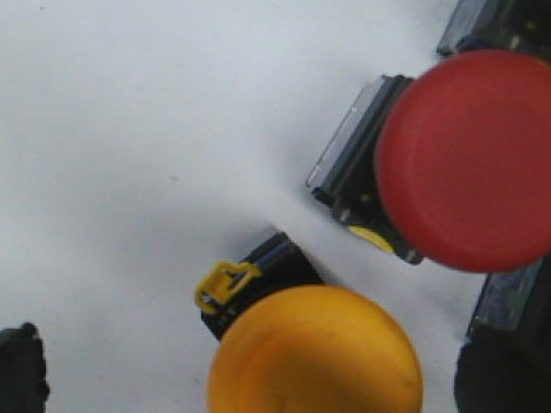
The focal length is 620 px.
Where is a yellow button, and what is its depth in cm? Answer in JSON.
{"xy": [314, 381], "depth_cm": 11.1}
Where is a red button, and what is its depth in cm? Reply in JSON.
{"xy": [487, 152], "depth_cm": 10.8}
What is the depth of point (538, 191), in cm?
10.9
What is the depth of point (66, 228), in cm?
17.7
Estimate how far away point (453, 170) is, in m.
0.108
